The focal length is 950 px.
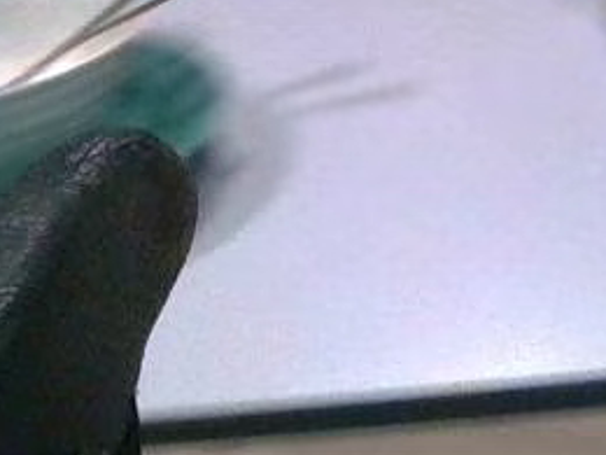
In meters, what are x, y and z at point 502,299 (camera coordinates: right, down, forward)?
(0.072, 0.026, 0.345)

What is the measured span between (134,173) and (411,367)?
9.59 inches

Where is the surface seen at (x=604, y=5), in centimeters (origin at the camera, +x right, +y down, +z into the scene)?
(18.6, -13.5, 56.0)

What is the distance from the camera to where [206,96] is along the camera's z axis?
0.448 m

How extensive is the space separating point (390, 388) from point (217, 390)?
58 mm

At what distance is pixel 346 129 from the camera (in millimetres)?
473

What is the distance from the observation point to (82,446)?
3.09 inches

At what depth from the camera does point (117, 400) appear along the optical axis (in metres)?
0.086

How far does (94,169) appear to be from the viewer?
85mm

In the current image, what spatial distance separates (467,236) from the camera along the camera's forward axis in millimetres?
382

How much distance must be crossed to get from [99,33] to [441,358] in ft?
0.797

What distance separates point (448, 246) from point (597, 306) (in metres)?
0.068

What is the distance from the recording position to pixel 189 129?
0.436m

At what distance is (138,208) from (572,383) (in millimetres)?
243

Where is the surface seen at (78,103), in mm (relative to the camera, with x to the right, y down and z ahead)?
(-99, -55, 430)

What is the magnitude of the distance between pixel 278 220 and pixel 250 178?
0.131ft

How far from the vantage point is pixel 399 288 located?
361mm

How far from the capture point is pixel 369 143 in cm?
45.8
